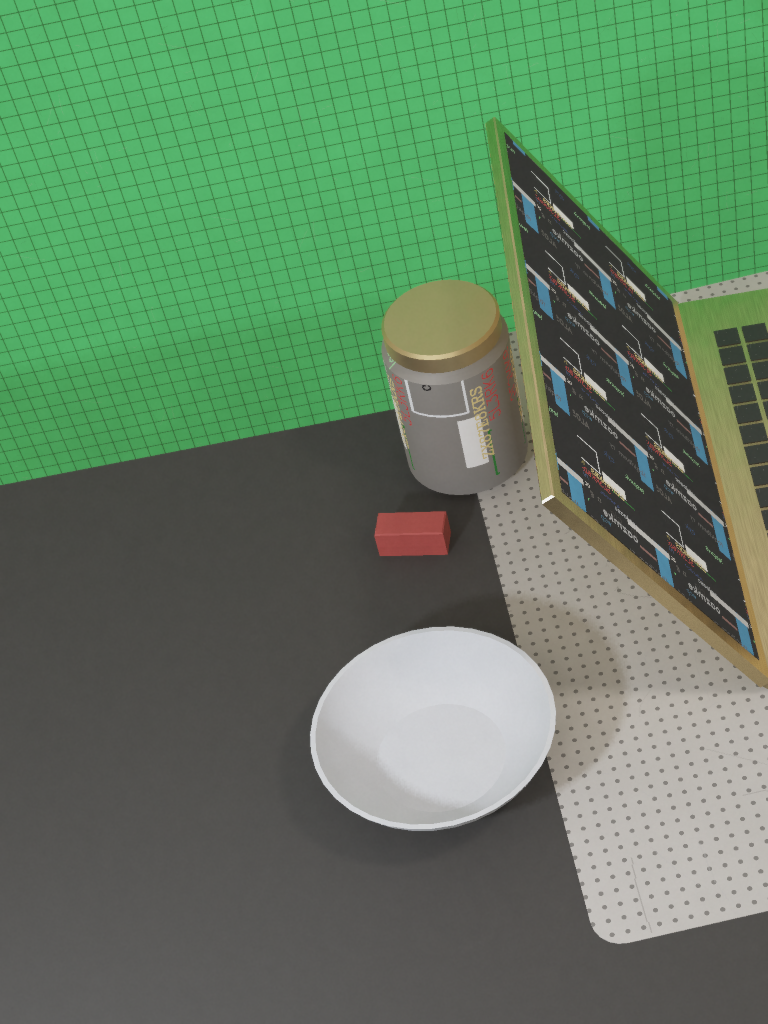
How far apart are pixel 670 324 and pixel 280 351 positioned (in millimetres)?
548

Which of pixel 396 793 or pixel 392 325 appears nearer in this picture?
pixel 396 793

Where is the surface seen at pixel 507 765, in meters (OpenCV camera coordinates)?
(0.071, 0.145, 1.039)

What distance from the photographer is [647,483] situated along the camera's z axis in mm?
1038

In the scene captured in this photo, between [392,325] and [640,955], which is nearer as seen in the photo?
[640,955]

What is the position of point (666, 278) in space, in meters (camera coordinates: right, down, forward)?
(0.260, -0.215, 1.672)

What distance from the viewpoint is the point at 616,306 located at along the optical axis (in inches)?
45.54

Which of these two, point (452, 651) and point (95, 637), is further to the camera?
point (95, 637)

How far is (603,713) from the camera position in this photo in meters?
1.059

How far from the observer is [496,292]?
1.666 metres

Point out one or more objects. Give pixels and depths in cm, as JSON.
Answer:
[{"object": "bowl", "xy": [433, 728], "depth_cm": 106.9}]

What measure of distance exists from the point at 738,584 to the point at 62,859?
0.428 metres

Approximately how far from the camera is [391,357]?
1.133 metres

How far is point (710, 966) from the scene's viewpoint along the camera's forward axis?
93.8 centimetres

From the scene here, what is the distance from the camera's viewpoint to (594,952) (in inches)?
37.62

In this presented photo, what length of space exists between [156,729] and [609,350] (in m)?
0.360

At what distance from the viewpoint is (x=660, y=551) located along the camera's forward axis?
1.000 metres

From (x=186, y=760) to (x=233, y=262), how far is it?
0.643 meters
